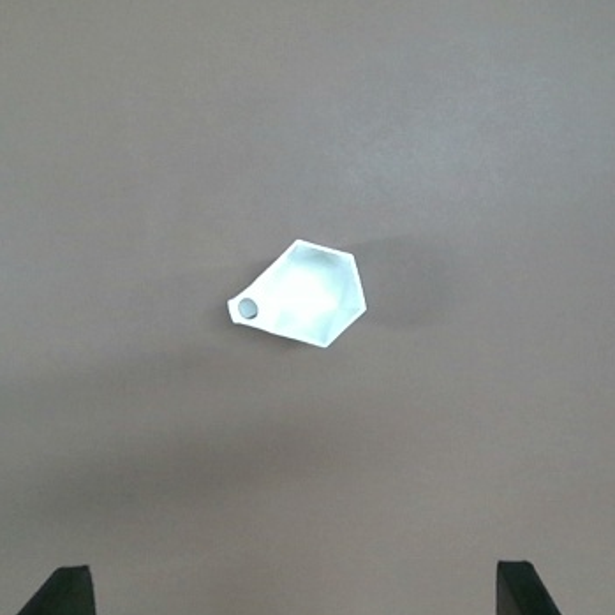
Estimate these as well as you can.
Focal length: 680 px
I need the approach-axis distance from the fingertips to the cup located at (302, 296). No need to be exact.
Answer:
17 inches.
